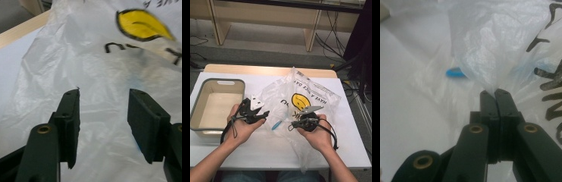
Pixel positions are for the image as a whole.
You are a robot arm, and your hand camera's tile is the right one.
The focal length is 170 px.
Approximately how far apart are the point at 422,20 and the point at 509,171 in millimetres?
229

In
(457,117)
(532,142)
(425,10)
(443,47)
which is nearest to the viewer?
(532,142)

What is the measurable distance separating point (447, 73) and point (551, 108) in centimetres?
12.5

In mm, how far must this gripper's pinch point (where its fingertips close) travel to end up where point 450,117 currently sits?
79

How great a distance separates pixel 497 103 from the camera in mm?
91

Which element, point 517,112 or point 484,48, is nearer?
point 517,112

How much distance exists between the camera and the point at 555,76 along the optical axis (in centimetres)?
18.1

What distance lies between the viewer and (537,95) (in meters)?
0.178

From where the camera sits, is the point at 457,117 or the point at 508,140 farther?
the point at 457,117

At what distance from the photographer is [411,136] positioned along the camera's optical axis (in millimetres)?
174

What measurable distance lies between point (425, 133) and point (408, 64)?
93 millimetres

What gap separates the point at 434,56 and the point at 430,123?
88mm

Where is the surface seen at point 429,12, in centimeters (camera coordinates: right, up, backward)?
(-6.2, 11.8, -25.0)

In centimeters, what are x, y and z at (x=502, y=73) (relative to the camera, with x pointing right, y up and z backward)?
(2.6, 1.5, -13.4)

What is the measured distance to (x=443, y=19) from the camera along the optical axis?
0.242 m

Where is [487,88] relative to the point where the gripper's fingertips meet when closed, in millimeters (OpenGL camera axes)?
(-3, 8, -7)

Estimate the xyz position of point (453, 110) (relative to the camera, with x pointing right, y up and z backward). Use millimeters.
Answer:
(-18, -21, -182)

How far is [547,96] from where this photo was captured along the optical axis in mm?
176

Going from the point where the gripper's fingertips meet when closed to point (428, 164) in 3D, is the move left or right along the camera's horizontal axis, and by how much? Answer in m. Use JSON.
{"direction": "left", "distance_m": 0.028}

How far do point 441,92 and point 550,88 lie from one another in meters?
0.123

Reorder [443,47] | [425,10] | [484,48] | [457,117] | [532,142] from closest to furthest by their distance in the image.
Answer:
1. [532,142]
2. [484,48]
3. [457,117]
4. [443,47]
5. [425,10]

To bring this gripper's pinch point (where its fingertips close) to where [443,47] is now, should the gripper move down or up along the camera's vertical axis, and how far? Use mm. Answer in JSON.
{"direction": "up", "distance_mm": 64}

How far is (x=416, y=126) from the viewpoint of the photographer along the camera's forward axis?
17.8cm

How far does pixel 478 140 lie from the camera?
6.2 centimetres

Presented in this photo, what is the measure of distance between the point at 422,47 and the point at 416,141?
12.2cm

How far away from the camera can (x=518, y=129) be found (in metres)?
0.068

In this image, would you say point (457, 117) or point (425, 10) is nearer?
point (457, 117)
